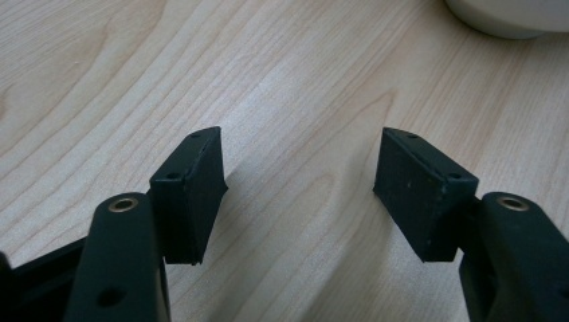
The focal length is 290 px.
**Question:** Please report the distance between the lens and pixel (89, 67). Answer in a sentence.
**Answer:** The depth of pixel (89, 67) is 0.140 metres.

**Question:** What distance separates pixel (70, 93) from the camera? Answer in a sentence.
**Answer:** The distance from the camera to pixel (70, 93) is 0.133 metres.

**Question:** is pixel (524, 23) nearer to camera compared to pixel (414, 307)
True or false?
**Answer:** false

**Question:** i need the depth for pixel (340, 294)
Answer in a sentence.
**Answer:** The scene depth at pixel (340, 294) is 0.102 metres.

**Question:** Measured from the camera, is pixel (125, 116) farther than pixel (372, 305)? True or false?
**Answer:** true

